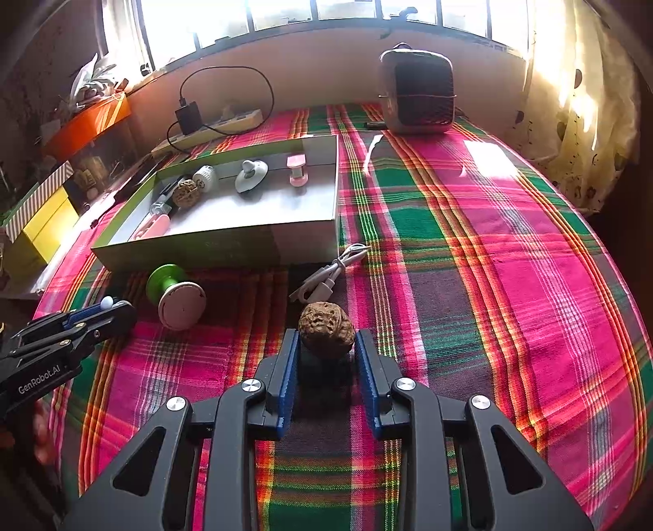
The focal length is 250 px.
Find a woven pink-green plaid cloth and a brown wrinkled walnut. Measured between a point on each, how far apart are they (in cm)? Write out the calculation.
Woven pink-green plaid cloth: pixel (484, 282), depth: about 14.2 cm
Brown wrinkled walnut: pixel (325, 325), depth: about 11.3 cm
Gap in the image plane: about 10.7 cm
Depth gap = 14.2 - 11.3 = 2.9 cm
Straight-line distance = sqrt(gap in the image plane^2 + depth gap^2) = sqrt(10.7^2 + 2.9^2) = 11.1 cm
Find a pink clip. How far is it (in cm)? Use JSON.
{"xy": [296, 161], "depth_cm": 22.1}
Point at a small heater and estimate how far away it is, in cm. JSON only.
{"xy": [418, 96], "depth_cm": 26.2}
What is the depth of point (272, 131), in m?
0.38
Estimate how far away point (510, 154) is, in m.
0.28
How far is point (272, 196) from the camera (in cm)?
22.7
